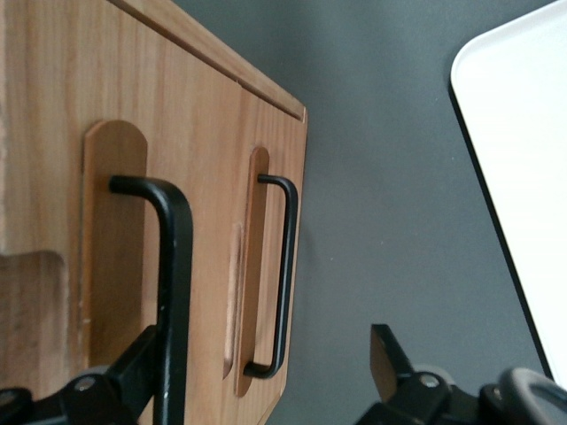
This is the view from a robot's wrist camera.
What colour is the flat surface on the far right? White
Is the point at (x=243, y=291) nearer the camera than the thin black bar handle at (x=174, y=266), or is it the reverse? thin black bar handle at (x=174, y=266)
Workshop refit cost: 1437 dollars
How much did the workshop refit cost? The workshop refit cost 1437 dollars.
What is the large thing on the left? A wooden cabinet
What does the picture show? A light wooden cabinet with black bar handles stands by a grey surface, with a white rounded panel on the right and black gripper parts at the bottom.
